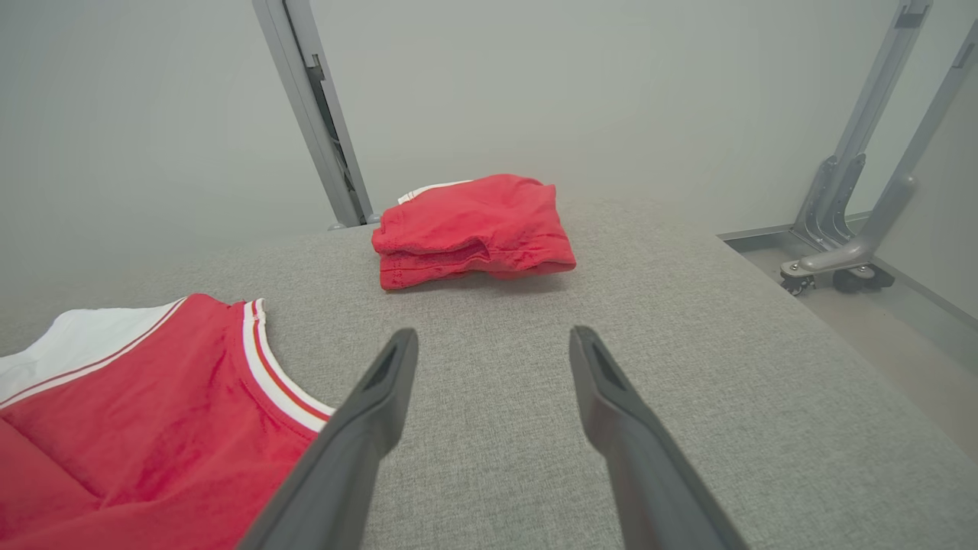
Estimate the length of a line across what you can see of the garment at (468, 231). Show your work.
Physical span: about 13.9 cm
Endpoints: (373, 244), (558, 219)
Span in pixels = sqrt((558 - 373)^2 + (244 - 219)^2) = 187 px
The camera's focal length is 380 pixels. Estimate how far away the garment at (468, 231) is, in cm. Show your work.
Depth = focal length * physical span / span in pixels = 380 * 13.9 / 187 = 28.2 cm
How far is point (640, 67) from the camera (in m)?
0.64
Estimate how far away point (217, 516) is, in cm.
16.0
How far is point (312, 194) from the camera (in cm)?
67.9
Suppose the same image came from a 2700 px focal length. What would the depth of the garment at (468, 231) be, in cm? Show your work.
Depth = focal length * physical span / span in pixels = 2700 * 13.9 / 187 = 200.7 cm
